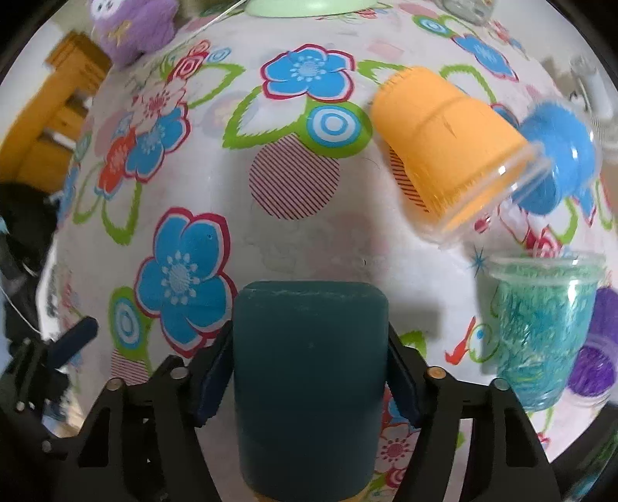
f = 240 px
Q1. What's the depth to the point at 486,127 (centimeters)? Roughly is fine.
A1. Roughly 6 cm.

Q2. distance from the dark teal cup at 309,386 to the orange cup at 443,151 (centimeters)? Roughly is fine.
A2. Roughly 10 cm.

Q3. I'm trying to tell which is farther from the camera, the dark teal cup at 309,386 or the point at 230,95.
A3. The point at 230,95.

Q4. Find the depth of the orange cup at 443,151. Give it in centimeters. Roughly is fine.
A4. Roughly 7 cm.

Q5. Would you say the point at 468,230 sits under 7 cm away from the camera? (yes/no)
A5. No.

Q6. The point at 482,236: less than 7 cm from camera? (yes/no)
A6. No.

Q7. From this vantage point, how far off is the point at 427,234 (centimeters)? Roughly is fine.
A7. Roughly 12 cm.

